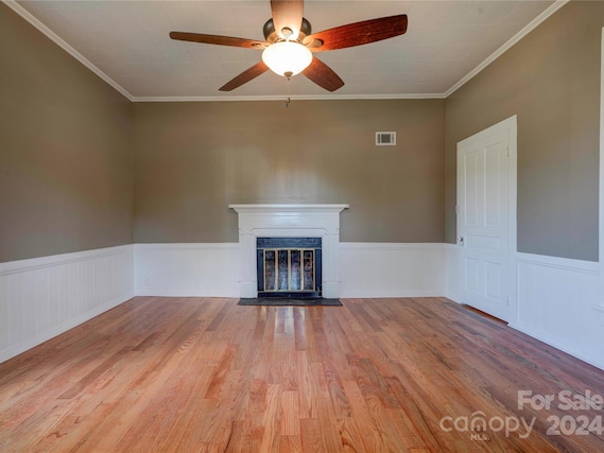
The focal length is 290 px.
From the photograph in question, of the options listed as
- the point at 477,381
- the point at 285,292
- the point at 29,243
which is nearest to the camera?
the point at 477,381

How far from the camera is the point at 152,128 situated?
4234mm

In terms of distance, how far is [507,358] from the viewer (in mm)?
2470

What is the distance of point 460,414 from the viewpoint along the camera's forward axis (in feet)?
5.73

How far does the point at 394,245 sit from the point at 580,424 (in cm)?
282

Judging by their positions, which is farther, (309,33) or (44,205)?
(44,205)

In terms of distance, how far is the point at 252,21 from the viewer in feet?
8.60

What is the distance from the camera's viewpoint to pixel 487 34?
9.74 ft

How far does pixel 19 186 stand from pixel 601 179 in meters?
4.68

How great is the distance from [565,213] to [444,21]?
78.7 inches

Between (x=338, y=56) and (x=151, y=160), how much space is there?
296 centimetres

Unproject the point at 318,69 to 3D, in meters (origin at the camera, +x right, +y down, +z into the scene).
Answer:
(0.13, -1.29, 2.41)

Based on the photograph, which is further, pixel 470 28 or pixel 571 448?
pixel 470 28

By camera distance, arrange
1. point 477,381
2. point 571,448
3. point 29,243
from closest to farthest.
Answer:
1. point 571,448
2. point 477,381
3. point 29,243

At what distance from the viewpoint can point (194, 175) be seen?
4.27m

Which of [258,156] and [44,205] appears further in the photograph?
[258,156]

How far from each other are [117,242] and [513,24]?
16.6 feet

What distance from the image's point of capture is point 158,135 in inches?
167

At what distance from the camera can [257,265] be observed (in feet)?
13.9

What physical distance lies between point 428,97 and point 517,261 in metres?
2.58

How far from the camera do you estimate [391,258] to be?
4.40 metres

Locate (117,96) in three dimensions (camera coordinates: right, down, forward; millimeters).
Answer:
(-2537, -1787, 3873)

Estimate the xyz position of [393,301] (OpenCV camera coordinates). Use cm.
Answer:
(126, 105, 415)
